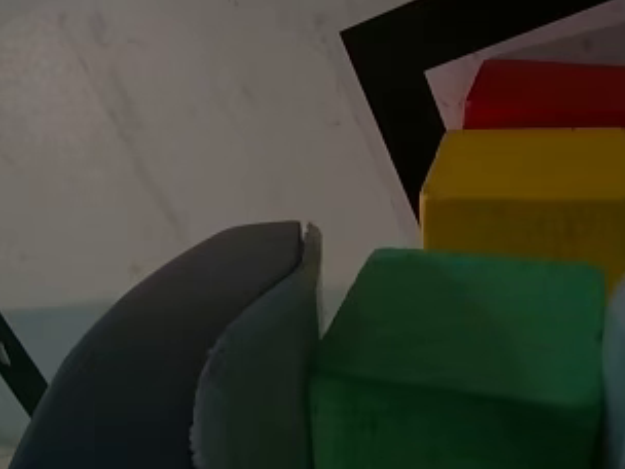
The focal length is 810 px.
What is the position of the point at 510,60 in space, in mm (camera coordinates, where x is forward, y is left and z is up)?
(216, -52, 46)

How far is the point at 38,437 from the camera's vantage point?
7.8cm

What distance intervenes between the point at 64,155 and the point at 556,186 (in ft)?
0.58

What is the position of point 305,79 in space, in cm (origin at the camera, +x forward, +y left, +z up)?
(23.6, 0.2, 4.4)

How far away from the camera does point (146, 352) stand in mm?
87

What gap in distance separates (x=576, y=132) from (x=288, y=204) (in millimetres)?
105

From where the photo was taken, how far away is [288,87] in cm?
23.9

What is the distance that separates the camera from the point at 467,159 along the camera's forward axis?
0.17 m

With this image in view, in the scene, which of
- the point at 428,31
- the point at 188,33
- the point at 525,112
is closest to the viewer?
the point at 525,112

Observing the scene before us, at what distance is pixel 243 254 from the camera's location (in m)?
0.10

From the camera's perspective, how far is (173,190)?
26.5 centimetres

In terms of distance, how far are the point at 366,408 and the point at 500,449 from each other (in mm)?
18

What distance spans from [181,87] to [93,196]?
0.05m

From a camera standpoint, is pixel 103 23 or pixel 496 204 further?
pixel 103 23

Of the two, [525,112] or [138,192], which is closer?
[525,112]

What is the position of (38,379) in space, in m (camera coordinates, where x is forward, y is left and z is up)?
(0.323, 0.111, -0.059)

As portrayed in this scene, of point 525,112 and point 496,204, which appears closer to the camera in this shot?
point 496,204

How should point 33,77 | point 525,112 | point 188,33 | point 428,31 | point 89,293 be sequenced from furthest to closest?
point 89,293 → point 33,77 → point 188,33 → point 428,31 → point 525,112

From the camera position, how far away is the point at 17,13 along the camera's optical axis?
0.25 m

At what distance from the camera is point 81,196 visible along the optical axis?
0.28 meters

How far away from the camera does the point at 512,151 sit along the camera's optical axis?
0.545ft

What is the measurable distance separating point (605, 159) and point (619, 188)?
0.52 inches

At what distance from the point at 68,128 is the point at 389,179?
107 millimetres
